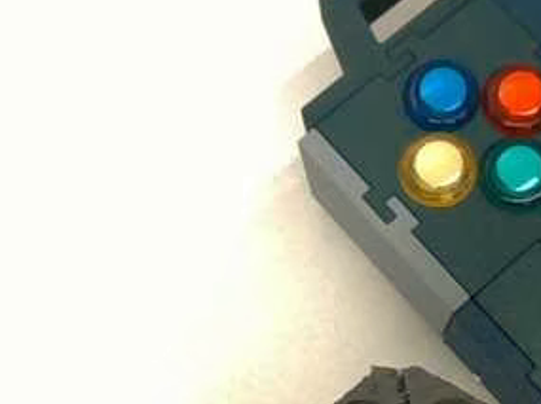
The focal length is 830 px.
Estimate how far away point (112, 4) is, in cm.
47.1
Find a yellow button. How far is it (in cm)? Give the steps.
Pixel: (435, 162)
Edge pixels: (399, 169), (475, 169)
Size in pixels = 475 - 399 = 76 px
Actual size ~ 3.2 cm
Depth = focal length * actual size / size in pixels = 830 * 3.2 / 76 = 34.9 cm
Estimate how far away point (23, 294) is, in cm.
43.3
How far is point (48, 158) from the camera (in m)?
0.450
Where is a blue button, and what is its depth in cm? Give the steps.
Pixel: (441, 91)
Edge pixels: (407, 94), (475, 94)
Size in pixels = 475 - 407 = 68 px
Actual size ~ 2.9 cm
Depth = focal length * actual size / size in pixels = 830 * 2.9 / 68 = 35.4 cm
